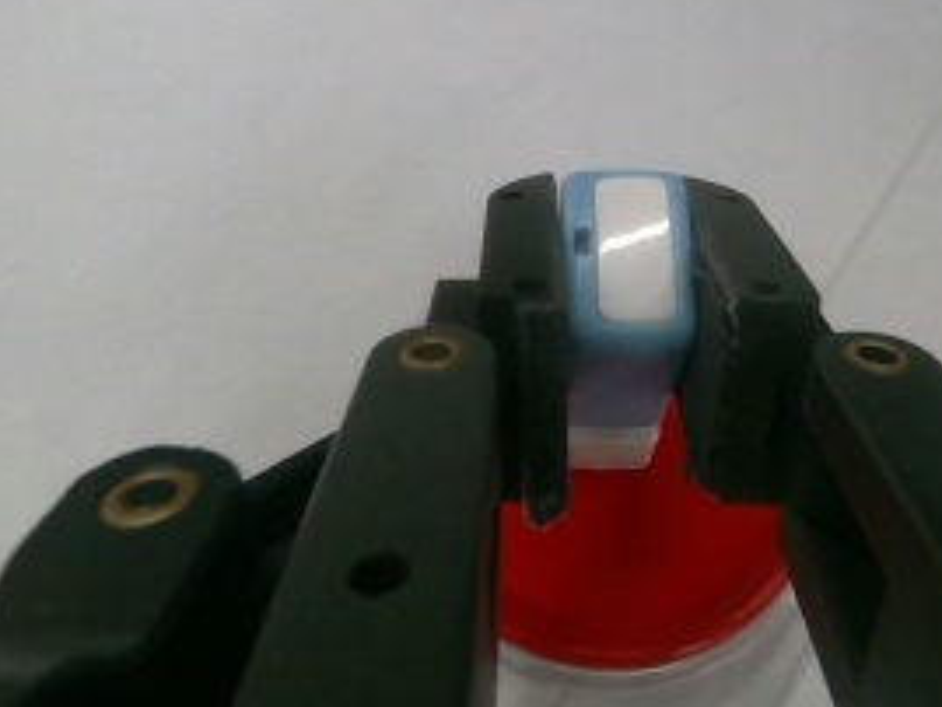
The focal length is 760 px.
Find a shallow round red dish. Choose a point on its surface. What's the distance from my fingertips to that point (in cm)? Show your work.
Where the fingertips would meet: at (594, 282), depth ~ 10.8 cm
Shallow round red dish: at (635, 586), depth ~ 12.2 cm
Ahead = object depth - fingertip depth = 12.2 - 10.8 = 1.4 cm
Right of the fingertips ~ 0.7 cm
Down from the fingertips ~ 4.8 cm
Straight-line distance = sqrt(ahead**2 + right**2 + down**2) = sqrt(1.4**2 + 0.7**2 + 4.8**2) = 5.0 cm
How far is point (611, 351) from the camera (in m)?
0.09
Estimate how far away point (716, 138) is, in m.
0.18
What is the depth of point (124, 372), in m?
0.15
